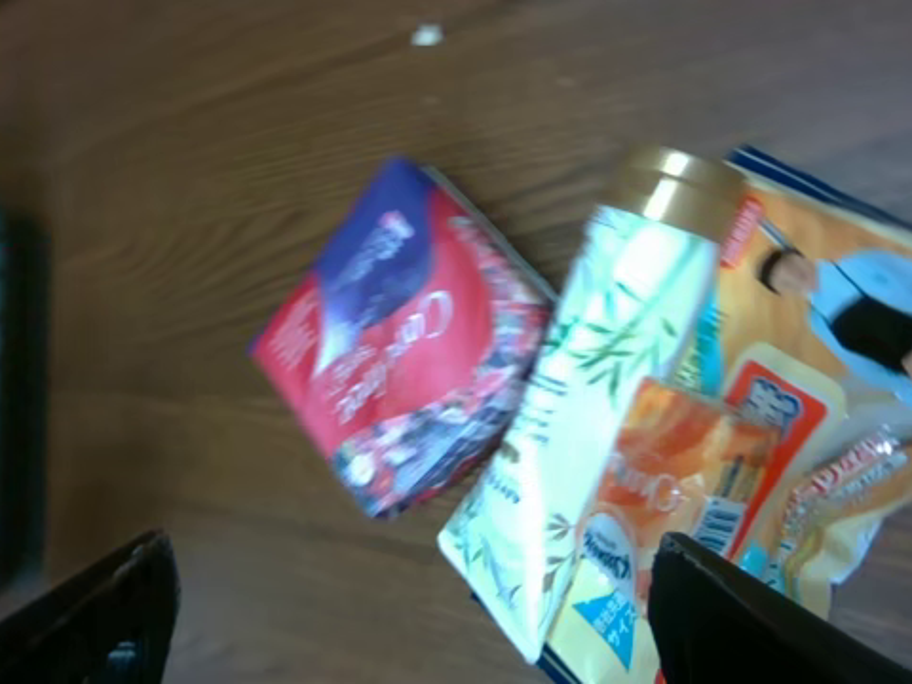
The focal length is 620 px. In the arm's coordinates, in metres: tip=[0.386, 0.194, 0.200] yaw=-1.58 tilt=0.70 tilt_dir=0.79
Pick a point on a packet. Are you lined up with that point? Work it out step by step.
Packet: pixel (398, 344)
Spot straight below the gripper: (625, 452)
Error right in the picture ≈ -0.095 m
Error up in the picture ≈ 0.039 m
Picture right, in the arm's axes = (cos(yaw), sin(yaw)) = (cos(-1.58), sin(-1.58)) = (-0.009, -1.000)
Picture up, in the arm's axes = (-sin(yaw), cos(yaw)) = (1.000, -0.009)
Move = error right × picture right + error up × picture up = -0.095 × (-0.009, -1.000) + 0.039 × (1.000, -0.009) = (0.040, 0.095) m
Target = tip + move = (0.386, 0.194) + (0.040, 0.095) = (0.426, 0.289) m
Length of the move = √(0.040² + 0.095²) = 0.103 m
Lined up (within 0.02 m)? 0.103 ≥ 0.02, so no
